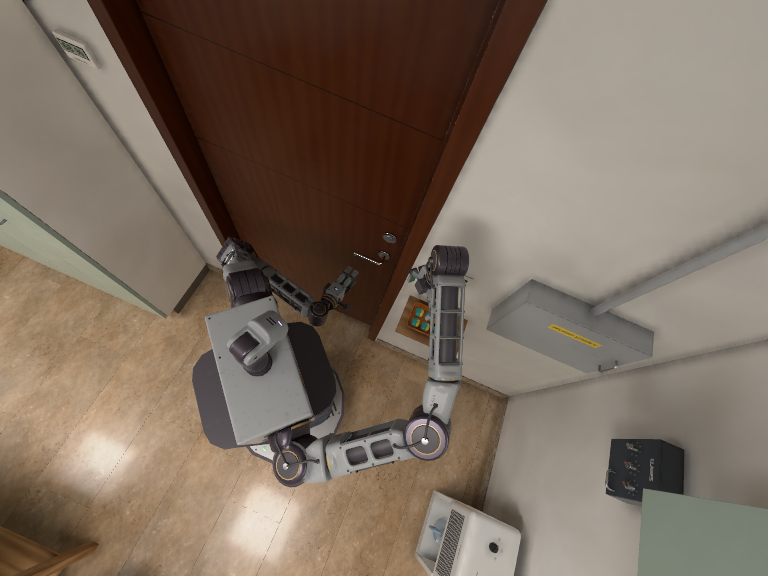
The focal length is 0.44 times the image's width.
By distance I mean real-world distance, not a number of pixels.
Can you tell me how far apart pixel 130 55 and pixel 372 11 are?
27.86 inches

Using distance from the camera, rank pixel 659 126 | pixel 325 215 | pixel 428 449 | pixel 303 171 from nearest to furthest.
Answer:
pixel 659 126 → pixel 428 449 → pixel 303 171 → pixel 325 215

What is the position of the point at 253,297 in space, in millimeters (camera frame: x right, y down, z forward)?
(-372, 27, 1006)

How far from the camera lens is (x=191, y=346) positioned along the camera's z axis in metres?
2.199

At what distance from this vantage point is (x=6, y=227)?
4.891 ft

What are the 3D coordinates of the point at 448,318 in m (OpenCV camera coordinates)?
(0.145, 0.069, 0.794)

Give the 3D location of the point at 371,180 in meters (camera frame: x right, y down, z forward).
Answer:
(-0.040, -0.348, 1.141)

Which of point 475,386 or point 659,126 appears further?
point 475,386

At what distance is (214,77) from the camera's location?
102.0cm

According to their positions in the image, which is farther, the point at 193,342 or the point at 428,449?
the point at 193,342

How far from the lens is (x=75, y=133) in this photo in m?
1.187

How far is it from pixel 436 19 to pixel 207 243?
175.5 cm

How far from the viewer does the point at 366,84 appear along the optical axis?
85.1cm

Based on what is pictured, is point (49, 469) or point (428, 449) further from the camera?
point (49, 469)

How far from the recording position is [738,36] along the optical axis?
481 mm

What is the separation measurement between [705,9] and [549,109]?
22.6 cm

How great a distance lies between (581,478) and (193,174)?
6.384 ft

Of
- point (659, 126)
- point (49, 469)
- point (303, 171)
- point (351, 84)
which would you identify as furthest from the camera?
point (49, 469)

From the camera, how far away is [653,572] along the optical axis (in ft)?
2.315

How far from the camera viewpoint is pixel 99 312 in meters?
2.196

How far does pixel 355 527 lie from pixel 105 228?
193.2 centimetres

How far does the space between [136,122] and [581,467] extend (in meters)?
2.112

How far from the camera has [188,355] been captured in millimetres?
2177
